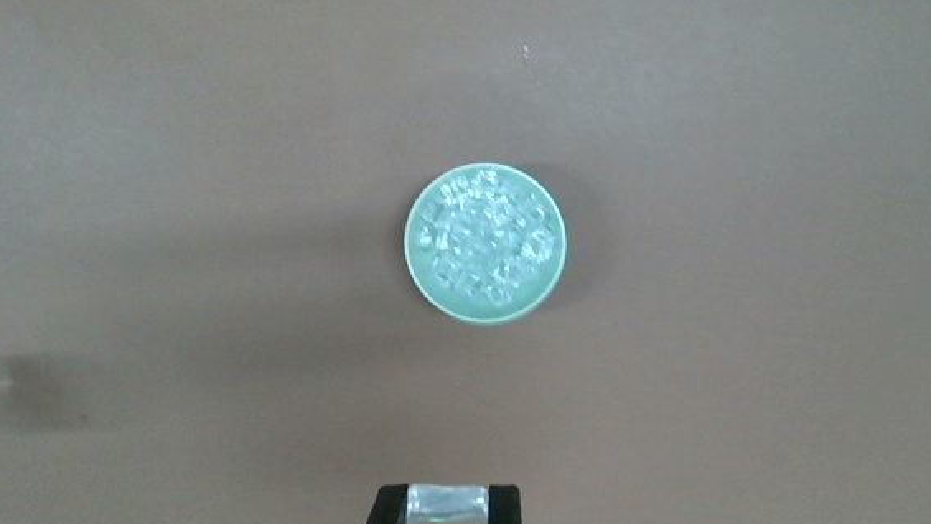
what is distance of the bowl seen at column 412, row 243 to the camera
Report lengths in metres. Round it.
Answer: 0.54 metres
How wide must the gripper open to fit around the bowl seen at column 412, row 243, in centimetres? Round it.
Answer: 14 centimetres
